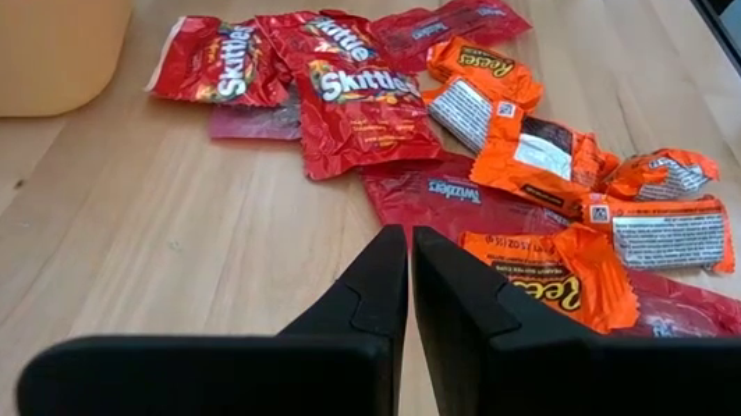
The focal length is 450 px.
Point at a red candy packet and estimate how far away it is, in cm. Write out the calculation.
Pixel: (220, 67)
Endpoints: (161, 56), (284, 65)
Apparent span = sqrt((284 - 161)**2 + (65 - 56)**2) = 123 px
True span ~ 6.5 cm
Distance from the camera = focal length * true span / apparent span = 450 * 6.5 / 123 = 23.8 cm
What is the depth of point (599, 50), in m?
0.33
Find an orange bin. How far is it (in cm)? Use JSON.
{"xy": [22, 31], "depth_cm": 17.0}
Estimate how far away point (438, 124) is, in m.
0.25
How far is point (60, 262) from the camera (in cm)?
17.6
